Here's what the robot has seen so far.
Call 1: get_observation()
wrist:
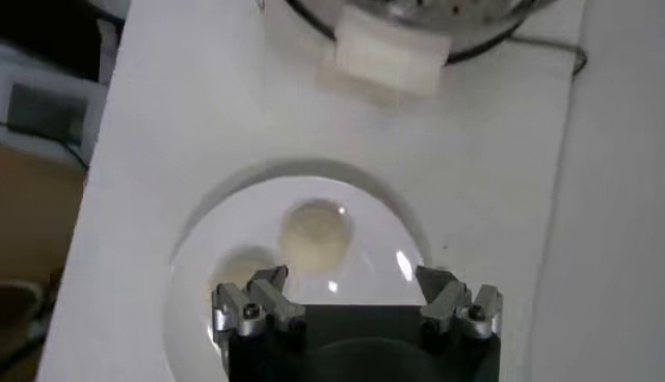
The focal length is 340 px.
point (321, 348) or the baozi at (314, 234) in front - Point (321, 348).
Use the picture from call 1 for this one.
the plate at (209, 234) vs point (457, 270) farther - Point (457, 270).
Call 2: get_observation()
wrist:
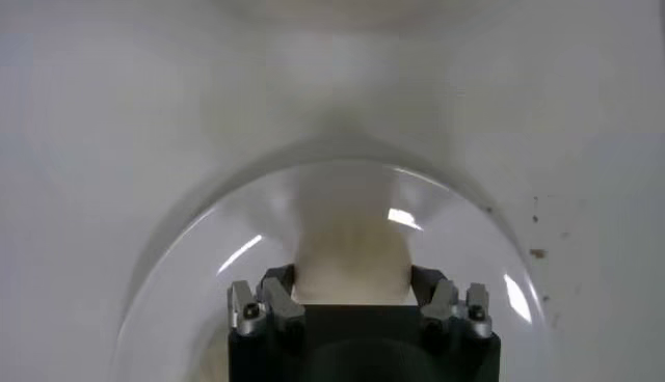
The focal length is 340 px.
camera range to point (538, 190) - 305 mm.
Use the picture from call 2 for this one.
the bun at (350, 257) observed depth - 267 mm.
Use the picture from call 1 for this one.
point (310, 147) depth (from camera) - 409 mm.
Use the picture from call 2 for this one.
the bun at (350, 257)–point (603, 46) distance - 314 mm.
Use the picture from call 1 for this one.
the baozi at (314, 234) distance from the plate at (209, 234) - 117 mm.
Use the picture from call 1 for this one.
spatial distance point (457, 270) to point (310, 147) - 241 mm.
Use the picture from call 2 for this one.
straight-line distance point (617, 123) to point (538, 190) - 107 mm.
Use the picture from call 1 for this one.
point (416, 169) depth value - 427 mm.
